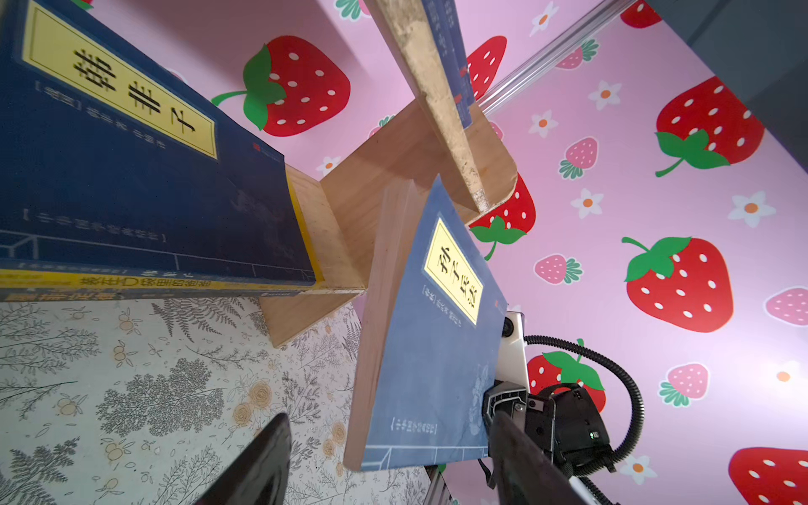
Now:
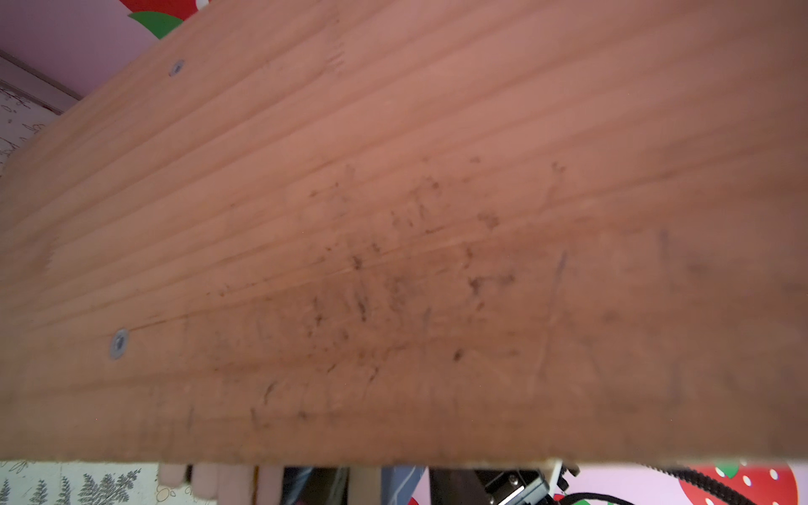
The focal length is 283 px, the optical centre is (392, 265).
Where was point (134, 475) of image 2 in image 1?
[74, 443]
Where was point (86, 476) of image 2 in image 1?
[15, 451]
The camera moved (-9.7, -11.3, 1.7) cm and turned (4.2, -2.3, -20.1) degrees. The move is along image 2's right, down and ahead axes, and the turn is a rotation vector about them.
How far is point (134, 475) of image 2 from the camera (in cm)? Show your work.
In image 1: (74, 443)
Lens distortion: small, but non-square pixels can throw off triangulation
Depth ≈ 25.5 cm
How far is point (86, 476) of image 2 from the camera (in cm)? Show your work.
In image 1: (15, 451)
Lens distortion: small, but non-square pixels can throw off triangulation
Depth ≈ 22.7 cm
